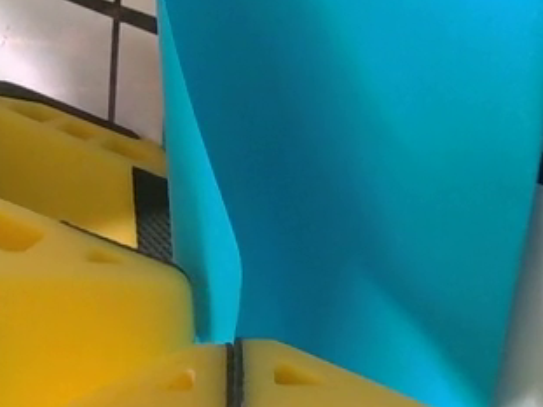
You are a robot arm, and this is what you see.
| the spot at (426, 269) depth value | 0.100 meters |
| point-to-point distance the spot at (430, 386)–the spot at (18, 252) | 0.062 meters |
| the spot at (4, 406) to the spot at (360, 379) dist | 0.045 meters |
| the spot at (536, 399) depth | 0.096 meters |
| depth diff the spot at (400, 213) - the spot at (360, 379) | 0.021 meters |
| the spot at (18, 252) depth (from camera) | 0.096 meters |
